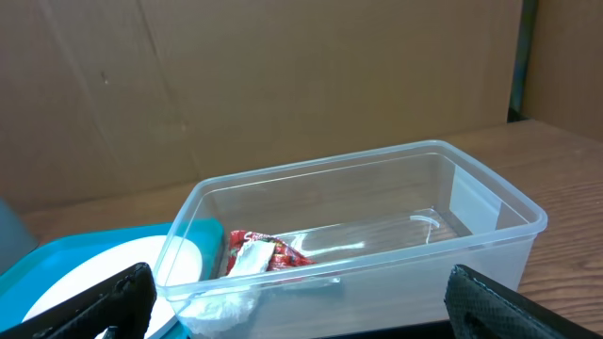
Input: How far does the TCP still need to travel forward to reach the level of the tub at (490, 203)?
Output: 18.9 cm.
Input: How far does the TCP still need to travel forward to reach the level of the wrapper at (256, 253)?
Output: 19.2 cm.
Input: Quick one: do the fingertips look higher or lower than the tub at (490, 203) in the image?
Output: Lower.
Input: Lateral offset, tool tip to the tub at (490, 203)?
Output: Right by 18.9 cm.
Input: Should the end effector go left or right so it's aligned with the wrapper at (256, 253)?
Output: Left.
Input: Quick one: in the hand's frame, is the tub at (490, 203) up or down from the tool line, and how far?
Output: Down by 8.6 cm.
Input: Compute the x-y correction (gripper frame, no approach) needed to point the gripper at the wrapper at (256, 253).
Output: Left by 4.7 cm, down by 15.2 cm.
